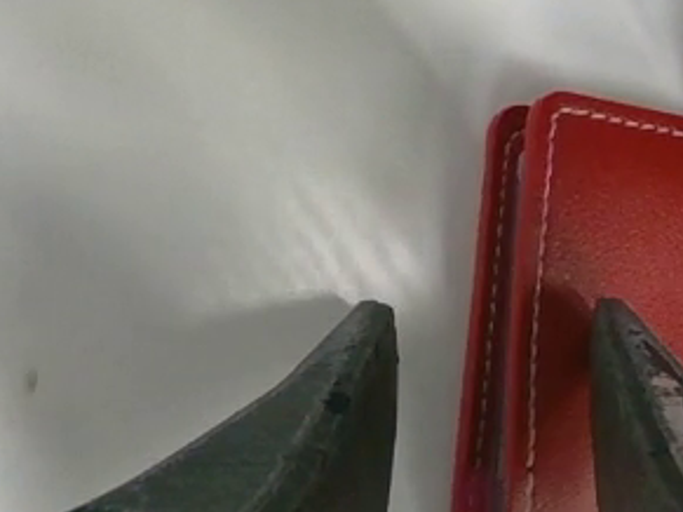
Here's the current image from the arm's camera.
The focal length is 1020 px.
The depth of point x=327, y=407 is 10.3cm.
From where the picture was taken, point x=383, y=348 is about 12.6cm away.
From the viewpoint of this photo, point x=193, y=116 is 15.0cm away.
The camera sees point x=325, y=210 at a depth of 15.5cm.
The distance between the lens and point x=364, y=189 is 15.7cm.
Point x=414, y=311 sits 15.9cm from the camera.
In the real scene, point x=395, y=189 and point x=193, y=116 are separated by 3.2cm, point to point.
